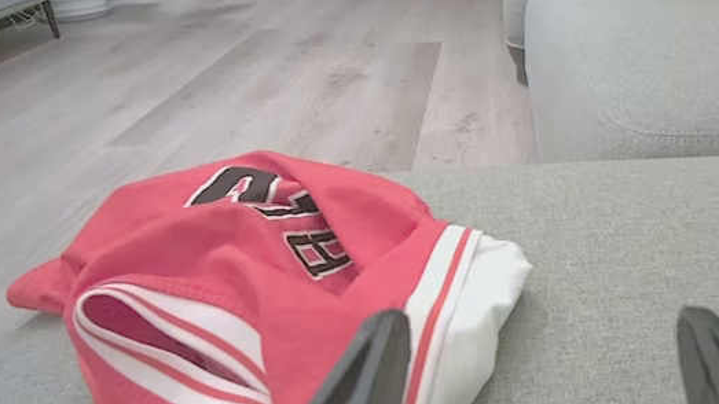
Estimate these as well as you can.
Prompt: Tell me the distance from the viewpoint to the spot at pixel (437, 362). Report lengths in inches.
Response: Close to 9.3 in.

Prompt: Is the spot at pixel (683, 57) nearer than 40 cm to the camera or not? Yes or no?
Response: no

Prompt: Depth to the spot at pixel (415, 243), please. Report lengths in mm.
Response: Roughly 303 mm.

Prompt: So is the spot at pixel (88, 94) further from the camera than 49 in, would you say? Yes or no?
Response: yes

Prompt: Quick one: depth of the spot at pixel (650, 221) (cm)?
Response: Roughly 36.1 cm from the viewpoint.

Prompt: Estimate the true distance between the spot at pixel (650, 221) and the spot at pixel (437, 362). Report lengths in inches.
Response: roughly 7.5 in

